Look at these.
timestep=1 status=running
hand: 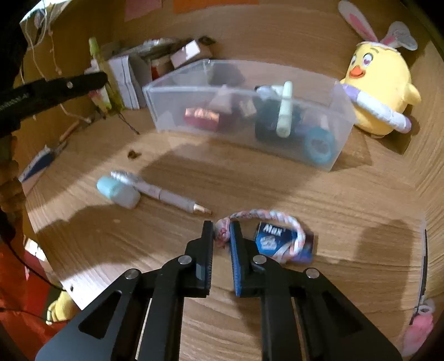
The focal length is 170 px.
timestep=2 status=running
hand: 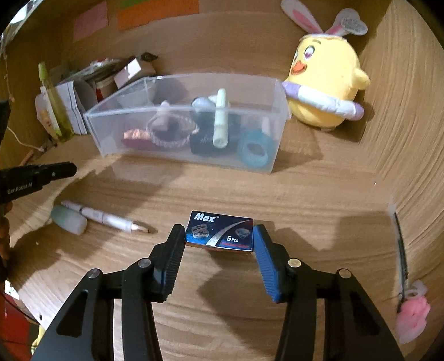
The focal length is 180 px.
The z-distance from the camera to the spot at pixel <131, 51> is 31 cm.
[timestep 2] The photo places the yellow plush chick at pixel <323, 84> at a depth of 20 cm.
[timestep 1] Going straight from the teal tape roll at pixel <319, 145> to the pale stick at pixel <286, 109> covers 5 cm.
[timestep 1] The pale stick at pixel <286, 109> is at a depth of 14 cm.
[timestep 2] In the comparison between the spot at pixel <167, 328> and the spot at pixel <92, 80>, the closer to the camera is the spot at pixel <167, 328>.
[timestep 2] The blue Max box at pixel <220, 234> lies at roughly 12 cm from the camera.
